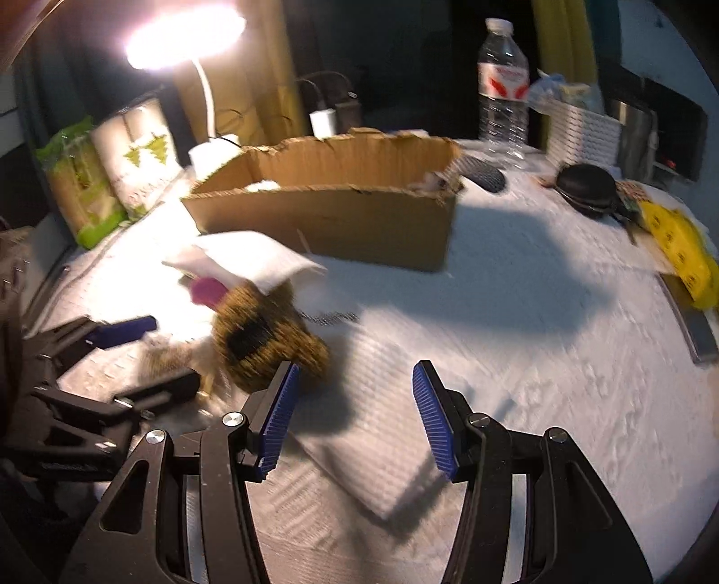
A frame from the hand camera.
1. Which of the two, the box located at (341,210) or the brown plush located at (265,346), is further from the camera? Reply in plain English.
The box is the farther one.
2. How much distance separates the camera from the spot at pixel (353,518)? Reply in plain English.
Somewhere near 3.8 in.
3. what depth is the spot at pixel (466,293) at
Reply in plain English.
The depth is 7.1 in.
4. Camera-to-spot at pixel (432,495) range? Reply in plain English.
That's 3.9 in.
